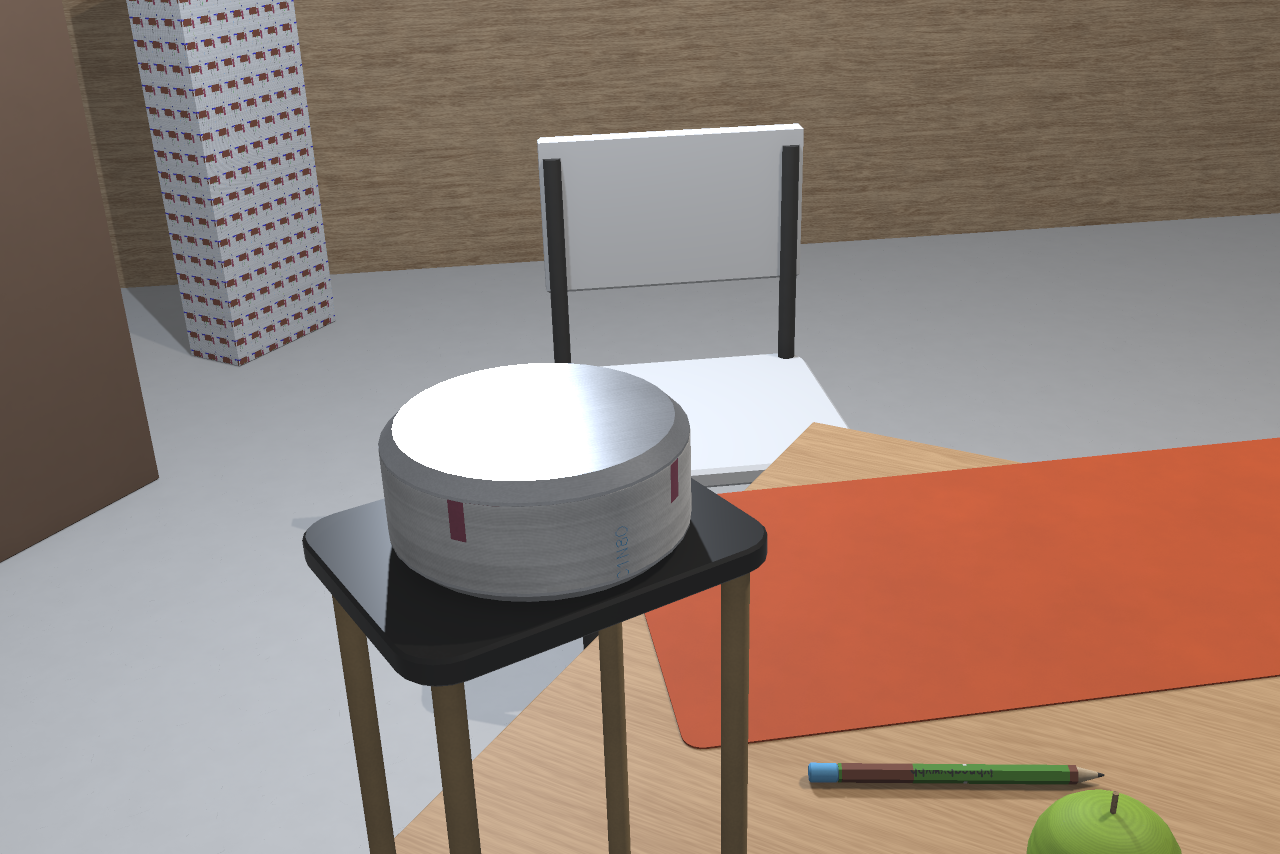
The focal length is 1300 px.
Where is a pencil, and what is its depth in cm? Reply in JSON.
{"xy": [949, 773], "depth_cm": 65.0}
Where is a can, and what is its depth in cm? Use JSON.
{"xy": [536, 480], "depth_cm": 32.1}
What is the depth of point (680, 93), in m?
4.076
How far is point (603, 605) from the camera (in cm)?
33.4
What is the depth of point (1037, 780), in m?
0.647
